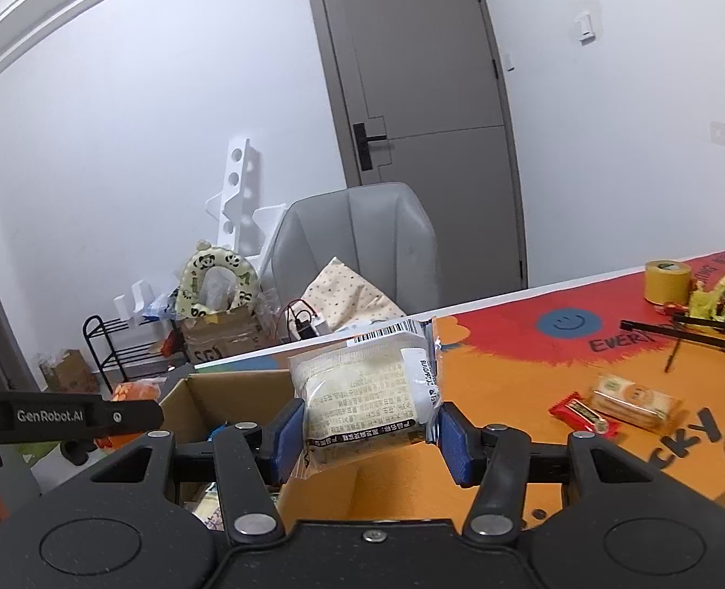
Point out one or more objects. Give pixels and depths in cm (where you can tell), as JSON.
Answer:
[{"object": "red bar", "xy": [581, 414], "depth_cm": 31.5}, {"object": "tan biscuit pack", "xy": [633, 400], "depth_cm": 30.1}, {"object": "tape roll", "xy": [667, 273], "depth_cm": 46.5}, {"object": "pale clear-wrapped pastry packet", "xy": [363, 398]}]

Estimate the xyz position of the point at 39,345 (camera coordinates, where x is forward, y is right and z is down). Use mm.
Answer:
(2130, -2267, 322)

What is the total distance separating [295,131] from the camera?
1.857 metres

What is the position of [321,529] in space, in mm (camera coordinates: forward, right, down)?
(55, -7, 37)

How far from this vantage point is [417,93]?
5.956 feet

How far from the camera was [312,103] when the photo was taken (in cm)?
181.4

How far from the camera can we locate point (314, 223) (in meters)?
1.179

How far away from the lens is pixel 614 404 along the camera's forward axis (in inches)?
12.24

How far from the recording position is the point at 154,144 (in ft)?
5.944

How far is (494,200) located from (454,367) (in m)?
1.749

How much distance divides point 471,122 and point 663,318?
5.554 ft

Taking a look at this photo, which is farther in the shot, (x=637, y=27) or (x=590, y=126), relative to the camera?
(x=590, y=126)

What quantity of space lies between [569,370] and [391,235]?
79.5 centimetres

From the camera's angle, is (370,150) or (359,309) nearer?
(359,309)

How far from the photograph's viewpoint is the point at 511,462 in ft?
0.252

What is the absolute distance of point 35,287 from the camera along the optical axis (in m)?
2.000

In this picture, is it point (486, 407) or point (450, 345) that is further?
point (450, 345)

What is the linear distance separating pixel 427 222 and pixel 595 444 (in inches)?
40.27
